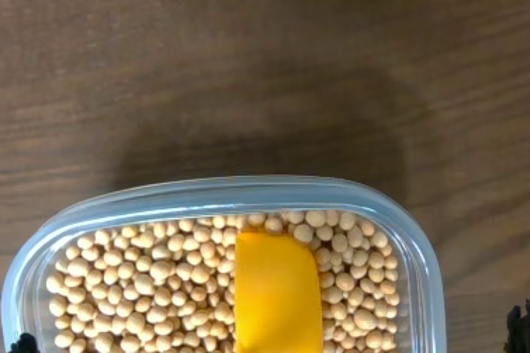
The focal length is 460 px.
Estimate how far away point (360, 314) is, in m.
0.18
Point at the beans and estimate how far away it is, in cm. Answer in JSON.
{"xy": [141, 324], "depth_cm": 17.9}
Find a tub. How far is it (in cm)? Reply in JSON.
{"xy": [423, 307], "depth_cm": 16.7}
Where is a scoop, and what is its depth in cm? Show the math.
Pixel: (277, 325)
Opposite edges: (235, 345), (322, 345)
Apparent size = 322 - 235 = 87 px
Real size ~ 3.3 cm
Distance = focal length * real size / apparent size = 460 * 3.3 / 87 = 17.4 cm
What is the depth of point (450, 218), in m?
0.23
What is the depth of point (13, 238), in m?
0.24
